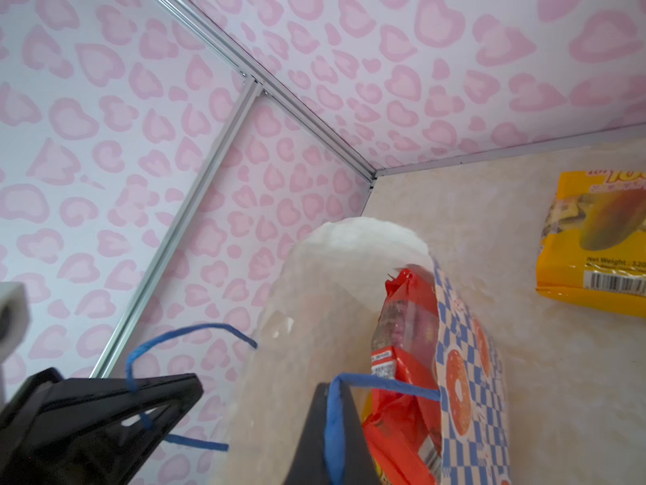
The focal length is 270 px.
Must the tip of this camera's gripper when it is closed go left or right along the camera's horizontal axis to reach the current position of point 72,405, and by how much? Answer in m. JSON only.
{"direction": "left", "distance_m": 0.146}

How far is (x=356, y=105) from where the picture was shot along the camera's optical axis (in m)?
0.610

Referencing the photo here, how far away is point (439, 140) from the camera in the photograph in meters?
0.582

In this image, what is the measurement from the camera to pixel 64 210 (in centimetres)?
54.0

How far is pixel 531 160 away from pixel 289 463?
529 mm

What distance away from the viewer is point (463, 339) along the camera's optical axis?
214mm

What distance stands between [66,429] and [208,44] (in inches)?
27.46

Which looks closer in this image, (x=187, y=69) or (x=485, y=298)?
(x=485, y=298)

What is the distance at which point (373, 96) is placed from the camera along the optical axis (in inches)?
22.25

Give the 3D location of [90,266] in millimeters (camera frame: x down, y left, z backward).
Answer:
(47, 475, -568)

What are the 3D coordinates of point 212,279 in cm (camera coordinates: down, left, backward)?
(8.5, 27.3, -67.9)

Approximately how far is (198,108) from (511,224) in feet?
2.189

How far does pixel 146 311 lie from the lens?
622 mm

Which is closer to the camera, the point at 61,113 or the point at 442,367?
the point at 442,367

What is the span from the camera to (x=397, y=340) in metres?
0.212

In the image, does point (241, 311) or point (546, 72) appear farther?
point (241, 311)

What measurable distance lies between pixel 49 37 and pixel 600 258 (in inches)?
34.65

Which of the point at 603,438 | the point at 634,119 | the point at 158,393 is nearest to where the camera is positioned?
the point at 158,393

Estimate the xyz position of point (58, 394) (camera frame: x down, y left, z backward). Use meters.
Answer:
(0.084, 0.156, -0.164)

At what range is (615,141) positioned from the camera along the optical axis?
36.0 cm

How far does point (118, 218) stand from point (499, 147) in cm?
78.3

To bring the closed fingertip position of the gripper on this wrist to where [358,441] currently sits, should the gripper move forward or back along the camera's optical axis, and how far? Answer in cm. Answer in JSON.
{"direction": "back", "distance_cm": 2.8}

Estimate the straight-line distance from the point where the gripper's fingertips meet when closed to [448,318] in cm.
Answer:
13.9

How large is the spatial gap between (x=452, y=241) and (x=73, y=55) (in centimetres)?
77.8

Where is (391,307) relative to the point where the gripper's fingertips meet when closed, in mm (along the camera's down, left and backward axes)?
(3, -58, -142)

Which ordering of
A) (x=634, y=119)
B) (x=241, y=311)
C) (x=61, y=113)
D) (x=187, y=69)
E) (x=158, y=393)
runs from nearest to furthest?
1. (x=158, y=393)
2. (x=634, y=119)
3. (x=61, y=113)
4. (x=187, y=69)
5. (x=241, y=311)

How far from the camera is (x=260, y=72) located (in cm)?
64.9
